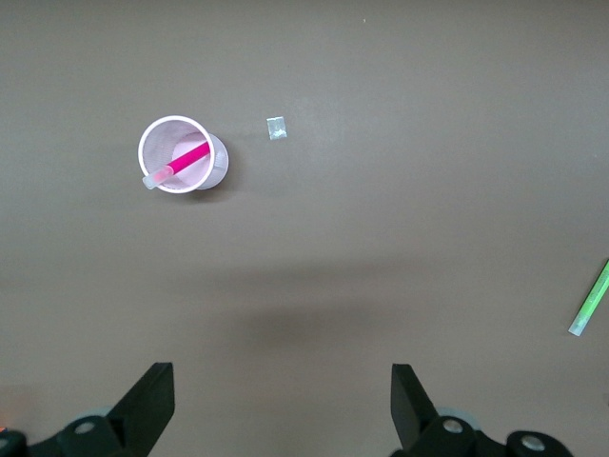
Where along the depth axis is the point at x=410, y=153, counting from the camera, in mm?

It's roughly 525 mm from the lens.

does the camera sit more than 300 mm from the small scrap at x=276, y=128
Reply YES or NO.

YES

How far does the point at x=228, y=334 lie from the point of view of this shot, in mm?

556 mm, roughly.

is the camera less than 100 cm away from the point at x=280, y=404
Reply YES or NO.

YES

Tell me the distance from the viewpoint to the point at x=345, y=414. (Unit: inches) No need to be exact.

Roughly 23 in from the viewpoint.

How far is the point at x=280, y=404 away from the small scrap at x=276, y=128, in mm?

approx 417 mm

